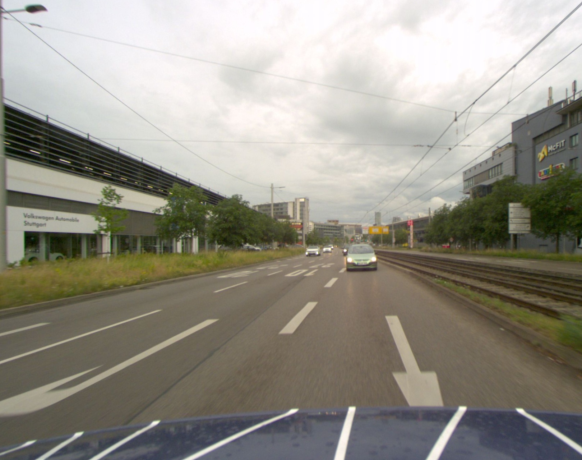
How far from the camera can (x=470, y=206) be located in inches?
1922

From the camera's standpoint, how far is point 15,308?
1009 cm

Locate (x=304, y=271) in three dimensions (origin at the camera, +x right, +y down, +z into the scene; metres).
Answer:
(1.04, 2.54, 19.97)

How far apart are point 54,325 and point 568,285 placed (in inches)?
642

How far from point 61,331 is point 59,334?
277 mm

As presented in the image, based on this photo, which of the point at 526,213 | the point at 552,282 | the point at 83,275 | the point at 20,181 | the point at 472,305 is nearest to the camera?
the point at 472,305

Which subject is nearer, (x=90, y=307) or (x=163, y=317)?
(x=163, y=317)

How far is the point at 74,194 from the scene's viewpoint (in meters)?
34.8

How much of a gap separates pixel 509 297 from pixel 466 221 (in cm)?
4654

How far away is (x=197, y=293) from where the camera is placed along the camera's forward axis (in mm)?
12500

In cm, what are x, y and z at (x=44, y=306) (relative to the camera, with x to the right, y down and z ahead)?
(-661, 217, 1049)

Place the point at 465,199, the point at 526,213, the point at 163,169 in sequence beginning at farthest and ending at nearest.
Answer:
the point at 465,199, the point at 163,169, the point at 526,213

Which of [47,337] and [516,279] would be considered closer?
[47,337]

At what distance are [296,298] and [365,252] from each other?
36.1ft

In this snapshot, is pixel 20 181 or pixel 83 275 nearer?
pixel 83 275

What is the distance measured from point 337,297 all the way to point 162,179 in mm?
54848

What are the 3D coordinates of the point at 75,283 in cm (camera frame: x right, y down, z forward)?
(-726, 190, 1307)

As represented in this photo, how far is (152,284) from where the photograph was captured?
1497 cm

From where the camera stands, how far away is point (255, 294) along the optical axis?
38.0 ft

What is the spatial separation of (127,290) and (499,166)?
7243 centimetres

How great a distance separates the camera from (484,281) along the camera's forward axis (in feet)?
39.2

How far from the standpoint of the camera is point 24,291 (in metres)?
11.4

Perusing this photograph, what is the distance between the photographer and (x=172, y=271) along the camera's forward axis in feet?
59.8
